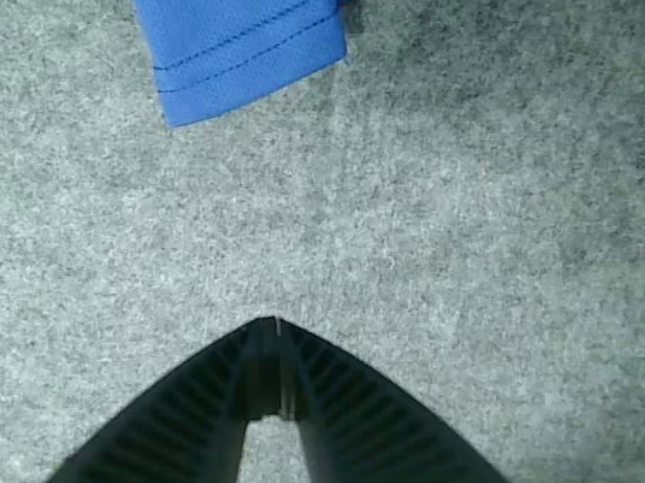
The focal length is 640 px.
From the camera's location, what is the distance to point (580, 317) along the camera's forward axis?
8.53 inches

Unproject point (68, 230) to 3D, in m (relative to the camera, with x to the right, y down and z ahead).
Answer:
(-0.083, -0.004, 0.209)

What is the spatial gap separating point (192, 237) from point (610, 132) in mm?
135

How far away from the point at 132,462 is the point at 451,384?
152 mm

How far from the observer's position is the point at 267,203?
0.204 m

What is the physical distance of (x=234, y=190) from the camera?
20.3cm

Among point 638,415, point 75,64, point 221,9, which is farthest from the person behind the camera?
point 638,415

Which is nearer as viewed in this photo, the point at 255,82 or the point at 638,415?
the point at 255,82

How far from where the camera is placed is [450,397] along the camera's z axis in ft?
0.738

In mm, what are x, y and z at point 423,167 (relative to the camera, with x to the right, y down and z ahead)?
(32, -23, 200)

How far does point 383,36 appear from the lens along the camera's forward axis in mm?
187

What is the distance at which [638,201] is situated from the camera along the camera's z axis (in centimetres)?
20.4

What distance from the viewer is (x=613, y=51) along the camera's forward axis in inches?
7.43

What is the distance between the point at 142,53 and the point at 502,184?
11.8 cm

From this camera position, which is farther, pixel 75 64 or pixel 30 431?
pixel 30 431

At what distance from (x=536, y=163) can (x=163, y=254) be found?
123 millimetres

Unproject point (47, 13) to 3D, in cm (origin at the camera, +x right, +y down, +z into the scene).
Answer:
(-8.1, -6.7, 18.7)

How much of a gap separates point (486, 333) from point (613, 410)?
55mm

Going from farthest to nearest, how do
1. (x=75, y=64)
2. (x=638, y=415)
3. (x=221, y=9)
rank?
(x=638, y=415) → (x=75, y=64) → (x=221, y=9)

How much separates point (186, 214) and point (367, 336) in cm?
7.3

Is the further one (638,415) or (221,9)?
(638,415)

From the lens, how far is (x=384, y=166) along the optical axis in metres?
0.200

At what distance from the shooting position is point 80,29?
0.188m
